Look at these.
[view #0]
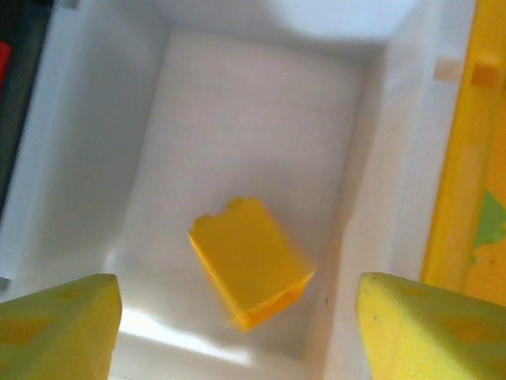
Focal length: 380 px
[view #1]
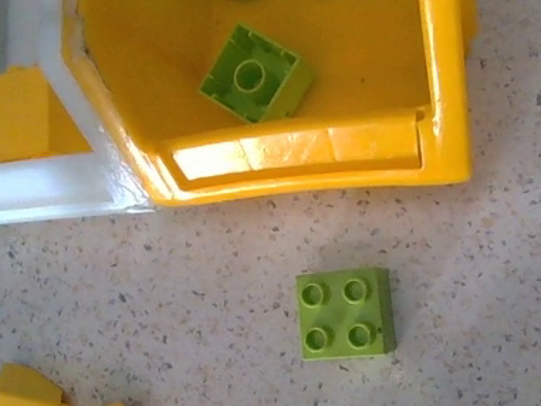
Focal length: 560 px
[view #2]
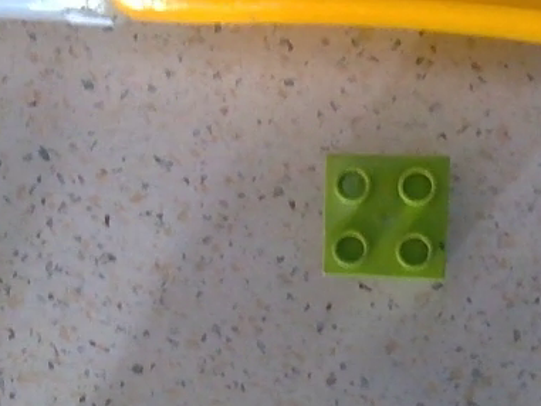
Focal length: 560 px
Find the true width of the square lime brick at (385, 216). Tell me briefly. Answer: 0.032 meters or so.
